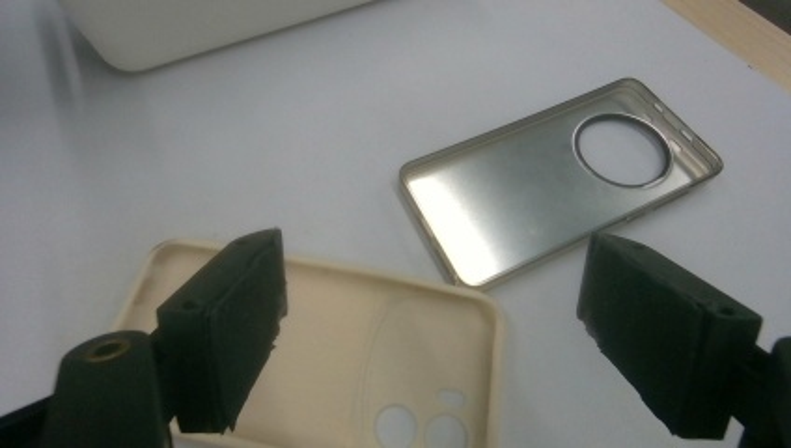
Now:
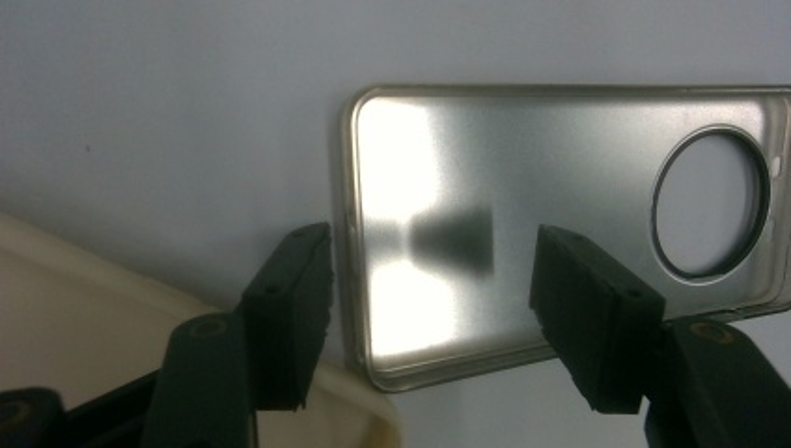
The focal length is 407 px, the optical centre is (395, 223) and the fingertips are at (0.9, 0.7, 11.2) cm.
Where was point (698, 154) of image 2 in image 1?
[592, 134]
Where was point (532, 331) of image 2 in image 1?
[549, 244]
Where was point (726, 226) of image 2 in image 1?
[645, 155]
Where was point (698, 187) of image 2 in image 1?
[606, 146]
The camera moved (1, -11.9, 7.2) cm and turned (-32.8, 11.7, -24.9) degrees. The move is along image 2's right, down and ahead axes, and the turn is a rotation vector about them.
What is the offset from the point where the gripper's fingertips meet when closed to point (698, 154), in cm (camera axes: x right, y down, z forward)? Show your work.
In image 1: (592, 134)
Lens distortion: small
Without the rotation = (592, 134) rotated by (32.8, -11.7, 24.9) degrees = (612, -42)
Parallax in y = -42 - 154 = -196 px
Pixels from centre = -42 - 223 = -265 px
Depth = (focal length * move down - pixels from centre * move ahead) / parallax = (407 * (-11.9) - (-265) * 7.2) / (-196) = (-4843.3 - (-1908)) / (-196) = -2935.3 / (-196) = 15.0 cm
Right of the camera = (x - centre x) * depth / focal length = (698 - 395) * 15.0 / 407 = 11.2 cm
Down from the camera = (y - centre y) * depth / focal length = (154 - 223) * 15.0 / 407 = -2.5 cm
From the fingertips = (right, down, depth) - fingertips = (11.2, -2.5, 15.0) - (0.9, 0.7, 11.2) = (10.3, -3.2, 3.8) cm
Is that point where the fingertips would close? no
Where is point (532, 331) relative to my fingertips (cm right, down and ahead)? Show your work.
In image 1: (549, 244)
Lens distortion: small
Without the rotation = (549, 244) rotated by (32.8, -11.7, 24.9) degrees = (499, 56)
Parallax in y = 56 - 331 = -275 px
Pixels from centre = 56 - 223 = -167 px
Depth = (focal length * move down - pixels from centre * move ahead) / parallax = (407 * (-11.9) - (-167) * 7.2) / (-275) = (-4843.3 - (-1202.4)) / (-275) = -3640.9 / (-275) = 13.2 cm
Right of the camera = (x - centre x) * depth / focal length = (532 - 395) * 13.2 / 407 = 4.4 cm
Down from the camera = (y - centre y) * depth / focal length = (331 - 223) * 13.2 / 407 = 3.5 cm
From the fingertips = (right, down, depth) - fingertips = (4.4, 3.5, 13.2) - (0.9, 0.7, 11.2) = (3.5, 2.8, 2.0) cm
Is that point where the fingertips would close? no
